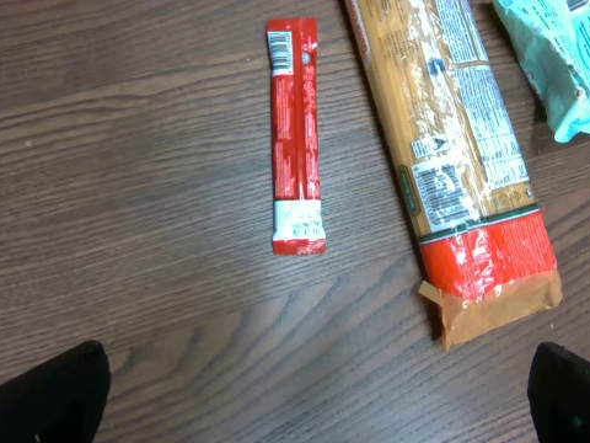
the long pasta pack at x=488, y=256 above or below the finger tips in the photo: above
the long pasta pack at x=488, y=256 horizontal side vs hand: right
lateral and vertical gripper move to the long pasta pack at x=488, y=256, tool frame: 108 mm right, 54 mm down
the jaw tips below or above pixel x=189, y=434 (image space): above
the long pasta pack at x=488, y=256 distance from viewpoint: 245 mm
